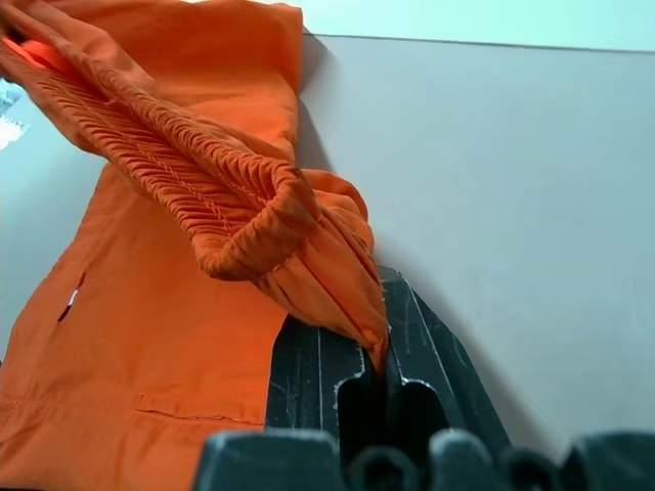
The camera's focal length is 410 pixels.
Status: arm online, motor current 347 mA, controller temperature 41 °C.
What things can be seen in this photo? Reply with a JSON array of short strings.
["orange garment", "black gripper", "pale flat surface"]
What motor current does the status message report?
347 mA
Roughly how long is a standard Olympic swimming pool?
An Olympic swimming pool is 50 metres long.
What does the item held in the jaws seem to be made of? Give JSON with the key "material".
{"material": "fabric"}
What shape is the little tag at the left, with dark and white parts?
A thin, narrow strip
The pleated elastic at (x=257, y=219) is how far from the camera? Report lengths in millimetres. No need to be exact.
63 mm.
